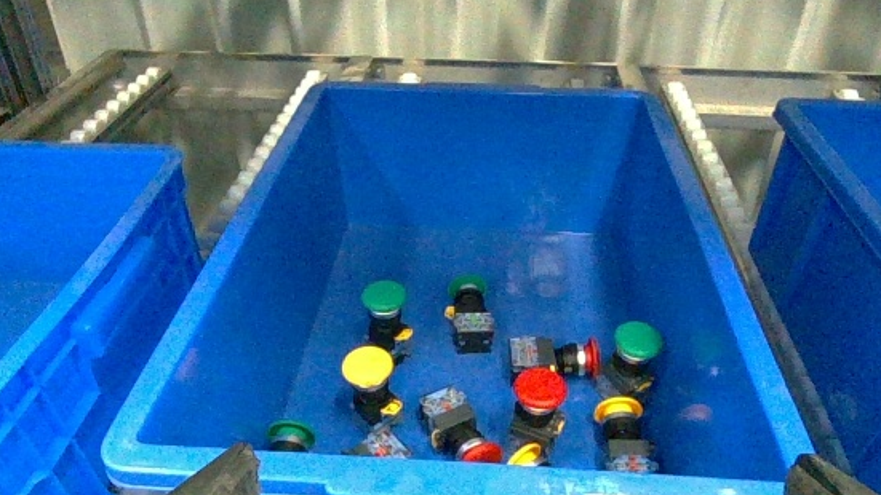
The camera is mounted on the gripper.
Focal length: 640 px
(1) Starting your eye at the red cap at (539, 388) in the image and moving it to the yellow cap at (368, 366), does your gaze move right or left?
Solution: Left
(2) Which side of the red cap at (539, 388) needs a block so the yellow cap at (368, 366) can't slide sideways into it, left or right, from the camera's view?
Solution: Left
